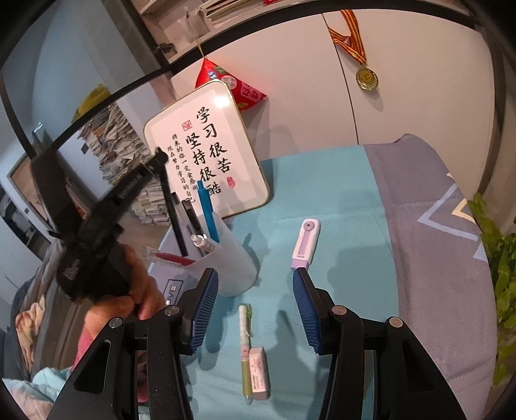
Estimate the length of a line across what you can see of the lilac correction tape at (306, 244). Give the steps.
Actual size ≈ 2.6 cm
Edge pixels: (296, 241), (315, 247)
Apparent size = √((315 - 296)² + (247 - 241)²) = 20 px
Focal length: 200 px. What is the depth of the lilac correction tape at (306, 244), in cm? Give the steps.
Distance from the camera = focal length × actual size / apparent size = 200 × 2.6 / 20 = 26.0 cm
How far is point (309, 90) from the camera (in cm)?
43.9
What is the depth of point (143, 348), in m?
0.06
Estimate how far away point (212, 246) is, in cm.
19.0
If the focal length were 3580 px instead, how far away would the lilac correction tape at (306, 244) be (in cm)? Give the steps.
Distance from the camera = focal length × actual size / apparent size = 3580 × 2.6 / 20 = 465.4 cm
